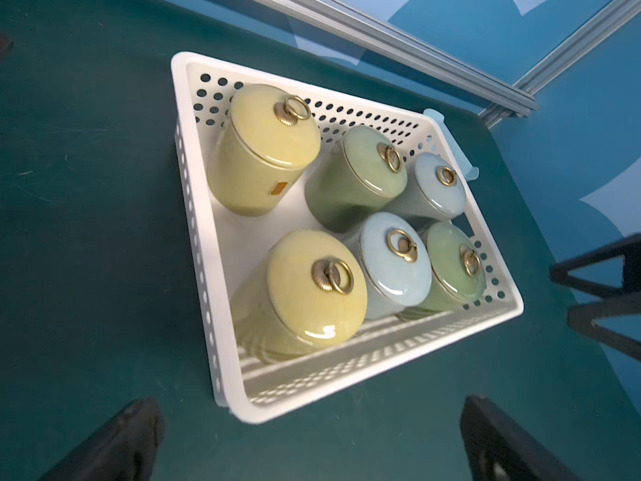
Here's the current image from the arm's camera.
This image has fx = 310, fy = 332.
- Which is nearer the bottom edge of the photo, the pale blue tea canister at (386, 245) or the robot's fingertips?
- The robot's fingertips
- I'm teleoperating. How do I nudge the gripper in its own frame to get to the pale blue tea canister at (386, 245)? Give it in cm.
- Right by 5.8 centimetres, down by 3.7 centimetres, forward by 15.2 centimetres
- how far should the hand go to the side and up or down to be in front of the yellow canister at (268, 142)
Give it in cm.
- Left by 3.4 centimetres, up by 3.3 centimetres
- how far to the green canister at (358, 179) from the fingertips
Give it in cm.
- 21.4 centimetres
